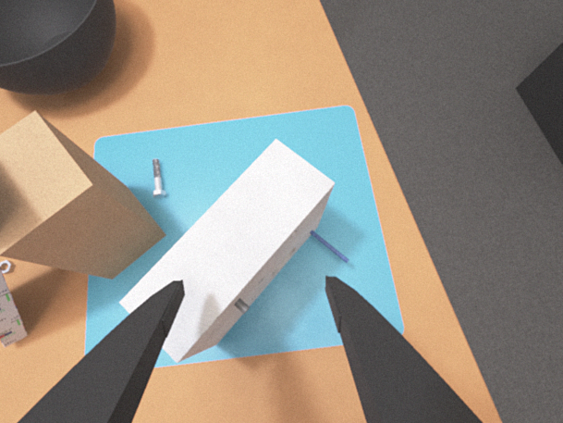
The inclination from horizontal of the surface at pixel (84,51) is 82 degrees.
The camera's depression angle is 72 degrees.
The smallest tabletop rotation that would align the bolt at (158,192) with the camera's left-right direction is 78 degrees.
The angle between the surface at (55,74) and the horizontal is 78 degrees.
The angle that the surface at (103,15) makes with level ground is 85 degrees.
